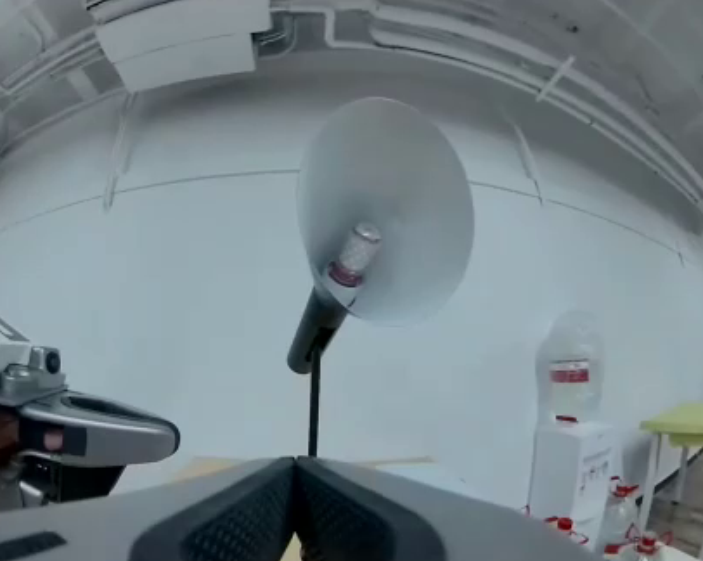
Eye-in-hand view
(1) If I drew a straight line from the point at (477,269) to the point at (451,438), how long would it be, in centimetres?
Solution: about 81.9cm
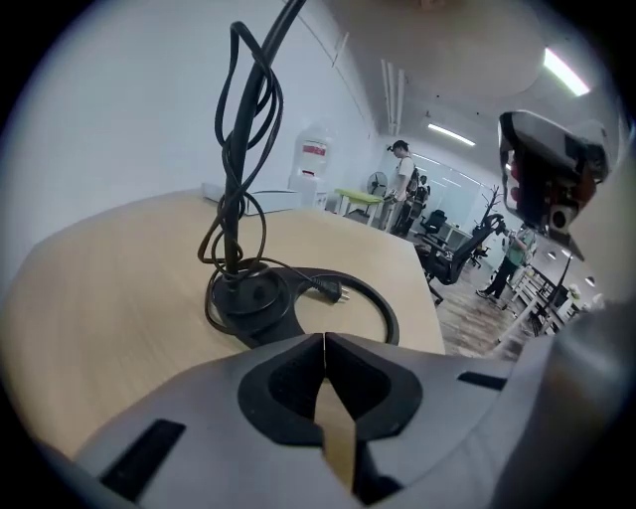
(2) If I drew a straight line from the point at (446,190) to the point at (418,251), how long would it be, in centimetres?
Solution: about 366.8cm
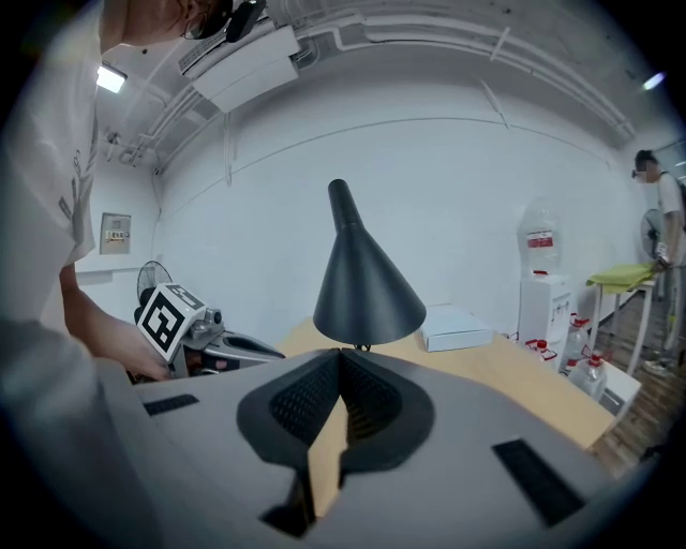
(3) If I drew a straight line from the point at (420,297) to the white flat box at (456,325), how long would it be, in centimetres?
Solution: about 51.9cm
